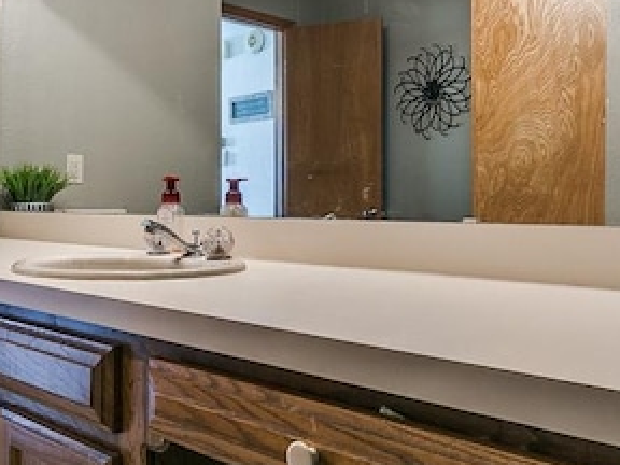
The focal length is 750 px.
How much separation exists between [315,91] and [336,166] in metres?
0.17

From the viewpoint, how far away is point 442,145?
1.31m

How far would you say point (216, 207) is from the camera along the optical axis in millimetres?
1740

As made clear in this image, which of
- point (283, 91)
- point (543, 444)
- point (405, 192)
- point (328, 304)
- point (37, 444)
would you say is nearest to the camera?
point (543, 444)

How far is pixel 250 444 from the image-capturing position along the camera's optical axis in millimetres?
807

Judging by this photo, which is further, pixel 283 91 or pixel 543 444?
pixel 283 91

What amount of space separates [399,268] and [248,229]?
41 cm

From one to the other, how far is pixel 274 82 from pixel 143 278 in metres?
0.60

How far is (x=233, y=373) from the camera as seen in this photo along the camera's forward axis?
84 cm

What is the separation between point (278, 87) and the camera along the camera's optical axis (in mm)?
1629

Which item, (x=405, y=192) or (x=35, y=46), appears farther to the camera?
(x=35, y=46)

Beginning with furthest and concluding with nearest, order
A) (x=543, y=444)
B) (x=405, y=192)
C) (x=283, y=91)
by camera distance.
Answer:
(x=283, y=91) > (x=405, y=192) > (x=543, y=444)

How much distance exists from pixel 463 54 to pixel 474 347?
2.45ft

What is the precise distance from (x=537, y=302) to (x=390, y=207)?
48cm

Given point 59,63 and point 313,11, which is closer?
point 313,11

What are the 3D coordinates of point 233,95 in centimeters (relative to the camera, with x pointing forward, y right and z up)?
(172, -17, 32)

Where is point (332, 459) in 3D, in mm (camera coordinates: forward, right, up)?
(726, 22, -212)

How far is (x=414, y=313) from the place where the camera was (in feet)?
2.77

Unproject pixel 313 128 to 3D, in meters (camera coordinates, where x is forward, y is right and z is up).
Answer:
(1.54, 0.01, 0.22)

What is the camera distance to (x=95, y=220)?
1.99 m

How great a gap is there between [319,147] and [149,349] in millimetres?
689

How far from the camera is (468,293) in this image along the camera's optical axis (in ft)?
3.34

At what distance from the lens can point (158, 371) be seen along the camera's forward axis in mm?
922
